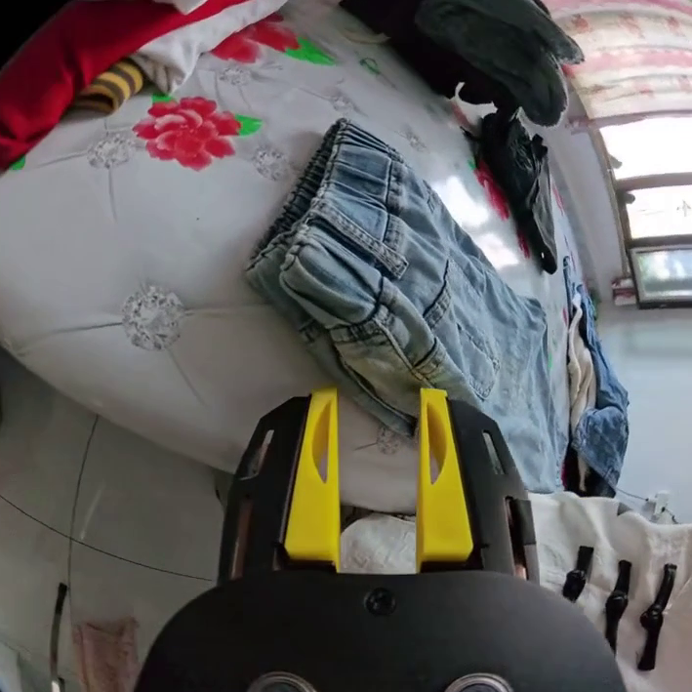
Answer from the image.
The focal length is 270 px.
> Length of the straight line joining pixel (459, 437) and pixel (230, 452) in centimetres? Leave out the unit.
11.9
> Length of the straight line joining pixel (391, 414) and pixel (359, 168) in centimetres? Leave out the unit.
16.2
> Length of the straight line joining pixel (502, 196) and pixel (219, 428) in centimetres? Leave out the unit.
56.8
> Along the viewing direction, how far away is pixel (502, 196) in centimetres? Leave out the unit.
43.1
